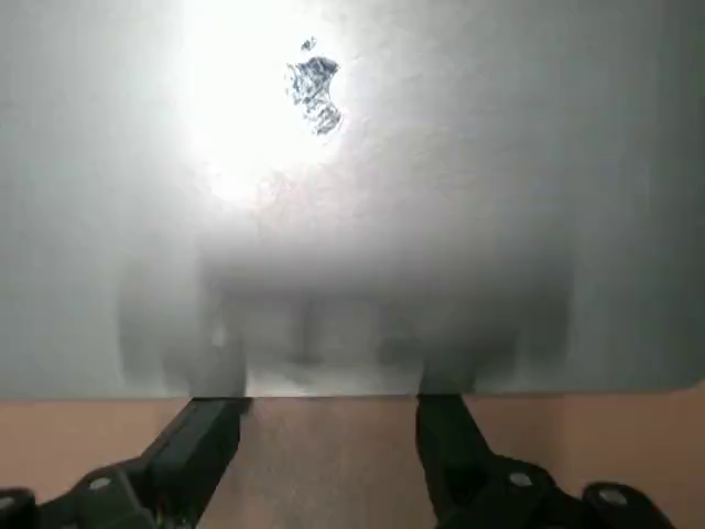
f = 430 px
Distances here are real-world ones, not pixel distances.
Between the spot at <508, 506> and the spot at <163, 507>, the distance is 3 inches.
Relative to the camera, the spot at <171, 472> sits at a depth of 4 inches.
Looking through the camera, the spot at <514, 440> is about 6 inches away.
The range offset of the spot at <452, 336> beyond the spot at <163, 507> is 2 inches.
Looking at the spot at <508, 506> and the spot at <582, 446>, the camera sits closer to the spot at <508, 506>.
From where the picture was taken, the spot at <144, 260> is about 6 inches away.
